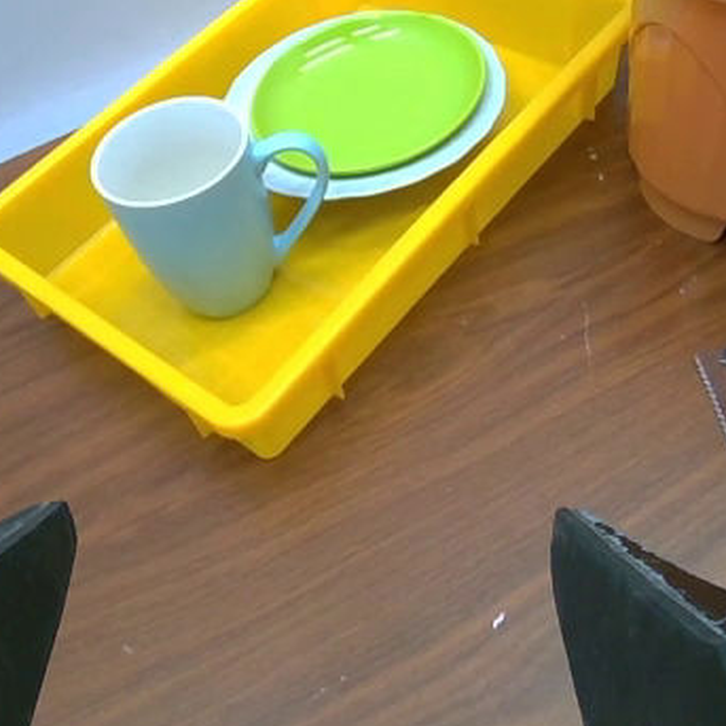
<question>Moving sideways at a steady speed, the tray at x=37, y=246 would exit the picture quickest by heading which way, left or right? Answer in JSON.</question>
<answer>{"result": "left"}</answer>
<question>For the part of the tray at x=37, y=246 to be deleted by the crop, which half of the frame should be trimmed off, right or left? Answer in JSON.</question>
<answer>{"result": "left"}</answer>
